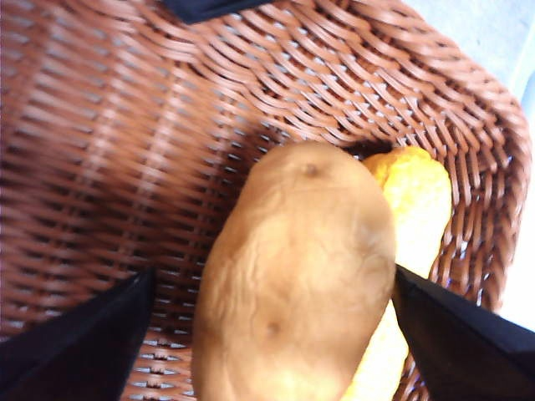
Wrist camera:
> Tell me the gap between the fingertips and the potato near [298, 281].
34 mm
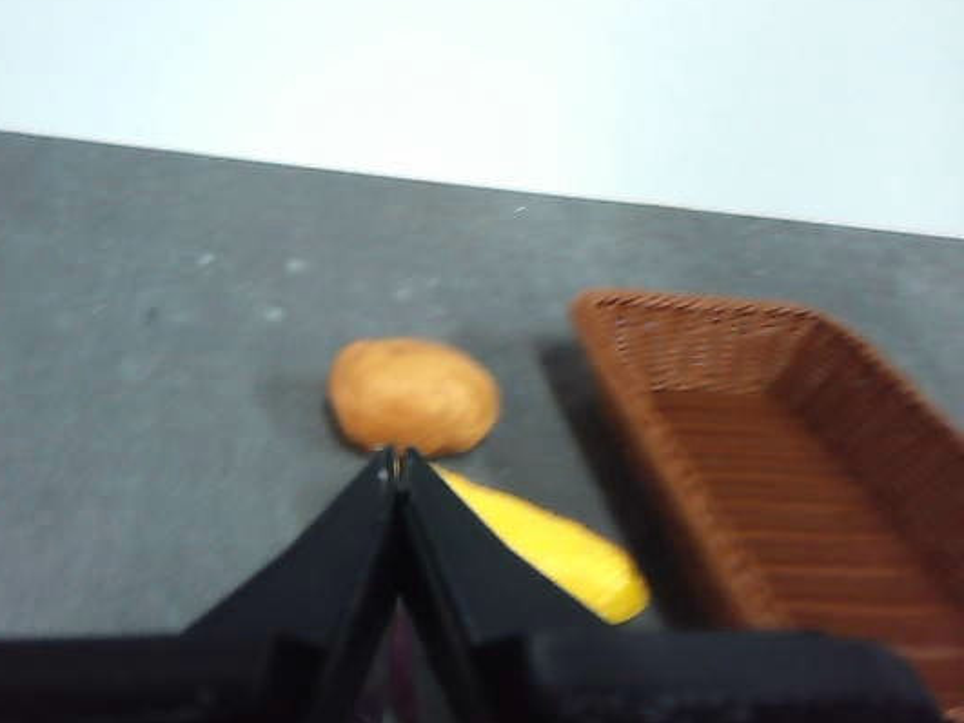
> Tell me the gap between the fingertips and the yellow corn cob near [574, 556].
251 mm
